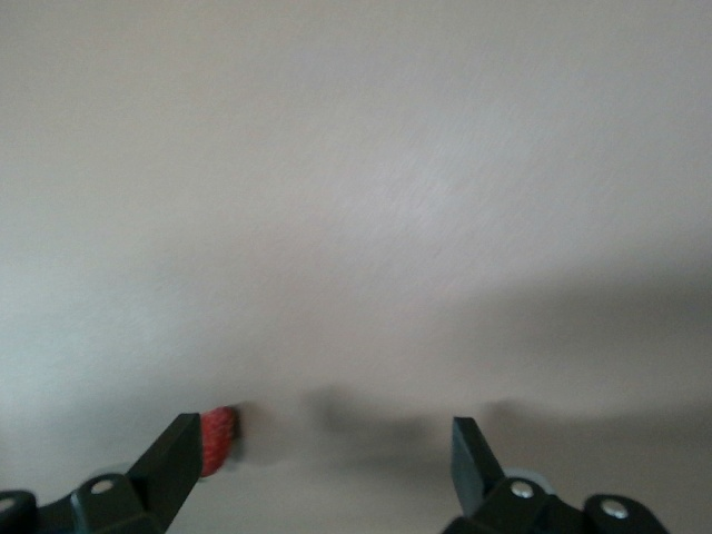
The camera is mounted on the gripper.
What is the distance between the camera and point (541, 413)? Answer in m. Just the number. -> 0.162
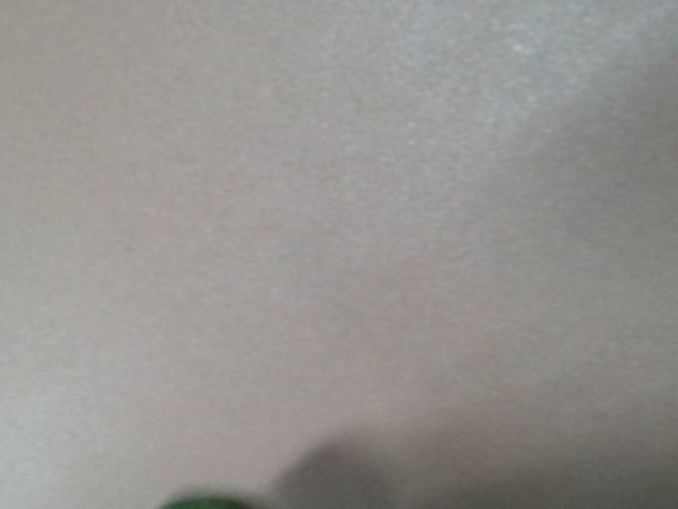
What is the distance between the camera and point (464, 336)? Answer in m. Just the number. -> 0.151
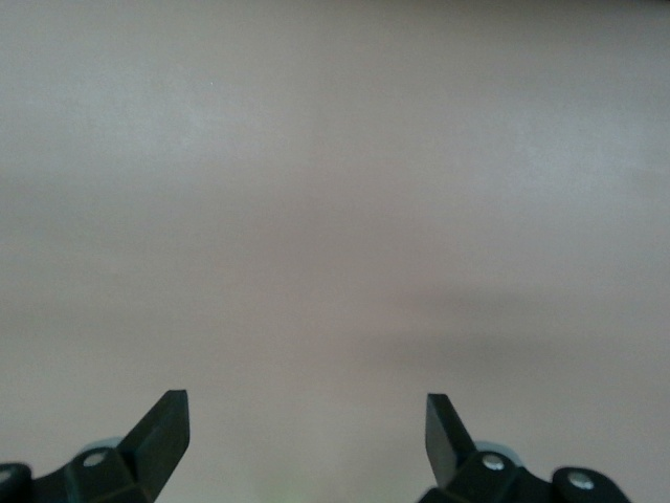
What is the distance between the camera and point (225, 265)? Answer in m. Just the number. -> 0.597
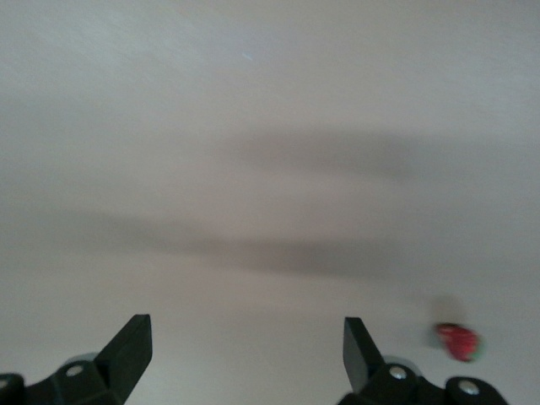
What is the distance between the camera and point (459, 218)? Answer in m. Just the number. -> 0.272
